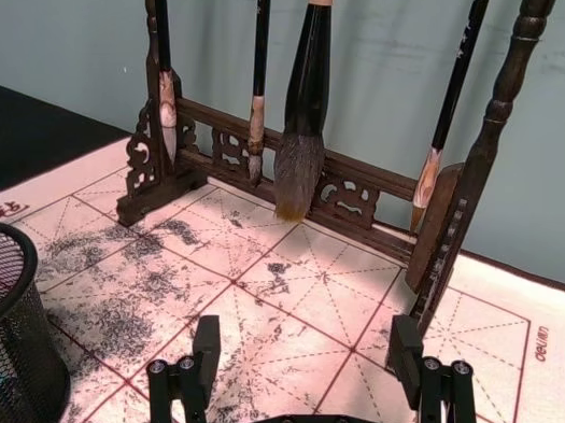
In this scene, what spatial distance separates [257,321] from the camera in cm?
29.3

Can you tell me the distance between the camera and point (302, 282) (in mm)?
326

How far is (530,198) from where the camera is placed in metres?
0.33

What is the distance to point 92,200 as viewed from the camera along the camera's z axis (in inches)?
15.52

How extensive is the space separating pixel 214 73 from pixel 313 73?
223 millimetres

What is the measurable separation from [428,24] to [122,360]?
31.6 cm

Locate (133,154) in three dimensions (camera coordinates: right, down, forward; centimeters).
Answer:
(-12.2, -4.7, 34.7)

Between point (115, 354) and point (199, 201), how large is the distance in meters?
0.17

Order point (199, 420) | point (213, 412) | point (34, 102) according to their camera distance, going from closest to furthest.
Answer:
point (199, 420), point (213, 412), point (34, 102)

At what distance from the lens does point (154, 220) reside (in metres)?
0.38

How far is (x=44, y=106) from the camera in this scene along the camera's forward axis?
56.7 cm

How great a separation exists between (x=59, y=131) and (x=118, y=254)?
0.841ft

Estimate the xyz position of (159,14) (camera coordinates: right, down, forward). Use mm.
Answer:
(-84, -136, 285)

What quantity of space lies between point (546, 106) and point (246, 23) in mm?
259

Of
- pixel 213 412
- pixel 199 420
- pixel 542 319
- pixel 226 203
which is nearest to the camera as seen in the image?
pixel 199 420

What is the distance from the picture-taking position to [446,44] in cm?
31.3

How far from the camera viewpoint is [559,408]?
254 millimetres

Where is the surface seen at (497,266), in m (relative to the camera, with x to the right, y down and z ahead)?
(0.179, 0.045, 0.350)

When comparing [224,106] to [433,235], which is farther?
[224,106]

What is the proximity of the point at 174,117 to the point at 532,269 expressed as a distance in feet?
1.05

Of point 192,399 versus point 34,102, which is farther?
point 34,102

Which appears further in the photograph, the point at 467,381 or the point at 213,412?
the point at 213,412

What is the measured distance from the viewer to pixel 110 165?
0.45 meters
